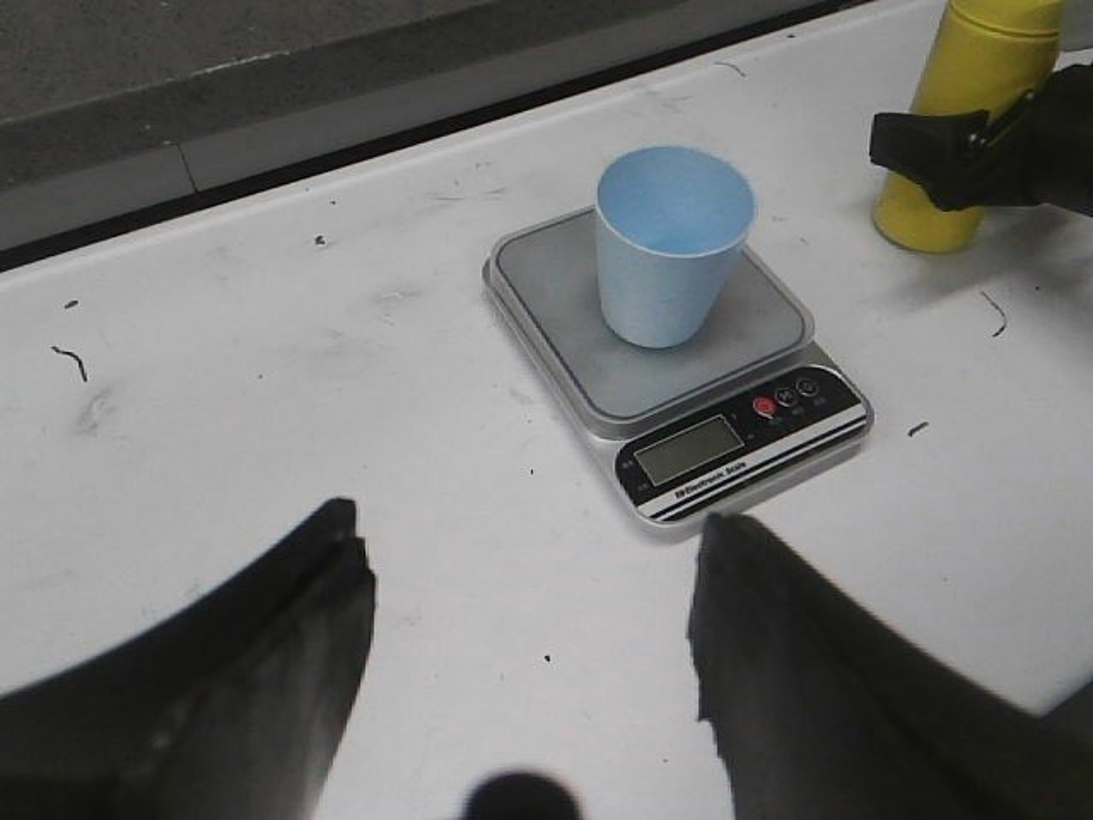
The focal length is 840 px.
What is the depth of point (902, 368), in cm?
48.9
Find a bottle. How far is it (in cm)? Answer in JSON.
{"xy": [996, 46], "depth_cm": 43.9}
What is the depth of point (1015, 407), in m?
0.473
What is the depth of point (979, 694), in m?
0.074
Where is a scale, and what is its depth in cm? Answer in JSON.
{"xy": [714, 422], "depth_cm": 43.3}
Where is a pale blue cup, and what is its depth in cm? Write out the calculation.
Location: (673, 204)
Endpoints: (676, 147), (676, 344)
Size in pixels = 344 − 147 = 197 px
True size ≈ 9.8 cm
Depth = focal length × true size / size in pixels = 840 × 9.8 / 197 = 41.8 cm
